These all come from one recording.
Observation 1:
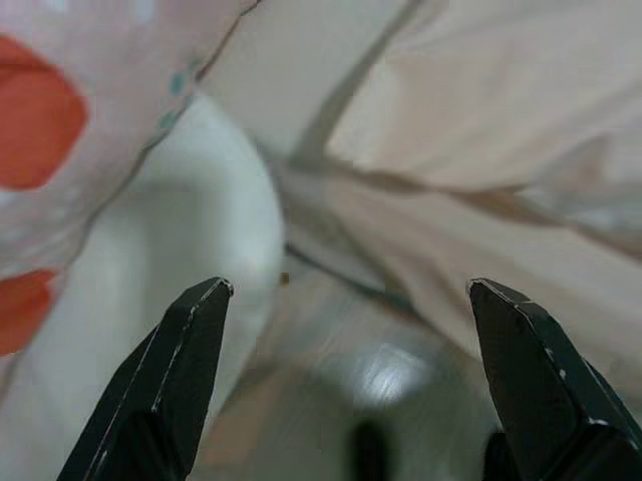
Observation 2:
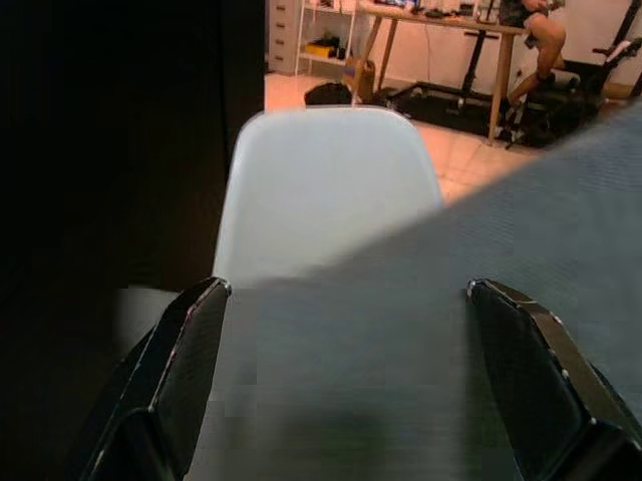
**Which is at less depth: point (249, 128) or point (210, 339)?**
Point (210, 339).

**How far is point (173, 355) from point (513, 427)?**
7.2 cm.

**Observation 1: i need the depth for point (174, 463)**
7.6 cm.

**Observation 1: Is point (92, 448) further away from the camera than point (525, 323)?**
No.

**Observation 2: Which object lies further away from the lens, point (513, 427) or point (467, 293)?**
Point (467, 293).

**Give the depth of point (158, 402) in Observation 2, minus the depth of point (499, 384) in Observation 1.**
-2.6 cm.

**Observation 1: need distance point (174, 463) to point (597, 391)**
7.7 cm.

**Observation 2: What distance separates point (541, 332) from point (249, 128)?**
43.9 cm.

